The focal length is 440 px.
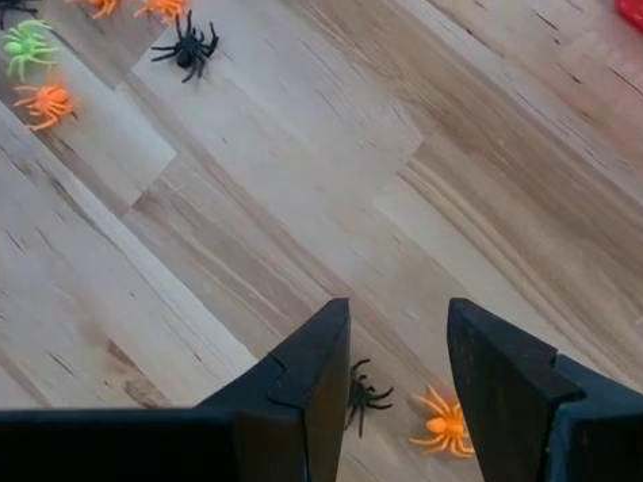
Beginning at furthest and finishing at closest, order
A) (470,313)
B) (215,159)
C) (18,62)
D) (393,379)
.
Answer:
(18,62), (215,159), (393,379), (470,313)

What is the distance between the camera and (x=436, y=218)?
194mm

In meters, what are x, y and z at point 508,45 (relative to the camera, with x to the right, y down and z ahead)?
(0.085, -0.089, 0.193)

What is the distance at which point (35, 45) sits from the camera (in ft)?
0.80

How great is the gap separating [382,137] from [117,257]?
14.2 centimetres

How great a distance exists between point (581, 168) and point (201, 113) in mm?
179

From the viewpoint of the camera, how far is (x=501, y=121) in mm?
191

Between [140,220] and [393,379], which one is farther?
[140,220]

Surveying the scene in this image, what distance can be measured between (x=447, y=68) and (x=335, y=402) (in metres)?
0.17

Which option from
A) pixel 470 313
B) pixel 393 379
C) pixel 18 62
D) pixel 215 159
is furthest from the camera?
pixel 18 62

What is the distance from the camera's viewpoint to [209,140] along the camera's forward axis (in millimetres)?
220

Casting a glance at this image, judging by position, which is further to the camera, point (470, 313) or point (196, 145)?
point (196, 145)

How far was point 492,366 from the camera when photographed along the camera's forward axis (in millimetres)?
76

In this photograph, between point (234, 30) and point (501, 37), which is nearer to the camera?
point (501, 37)

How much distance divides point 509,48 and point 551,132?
43mm

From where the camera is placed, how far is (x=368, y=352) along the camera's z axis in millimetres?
196

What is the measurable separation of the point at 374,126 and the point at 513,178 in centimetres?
6.7

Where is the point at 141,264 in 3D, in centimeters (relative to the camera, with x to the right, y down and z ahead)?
(-8.7, 1.2, 22.3)

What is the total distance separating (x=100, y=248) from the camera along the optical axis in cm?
22.8

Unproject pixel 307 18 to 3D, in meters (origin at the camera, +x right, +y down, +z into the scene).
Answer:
(-0.006, -0.108, 0.214)

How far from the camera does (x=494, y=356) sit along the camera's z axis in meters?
0.07

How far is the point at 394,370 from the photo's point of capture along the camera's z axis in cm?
19.3

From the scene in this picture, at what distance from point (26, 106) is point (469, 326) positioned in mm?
256
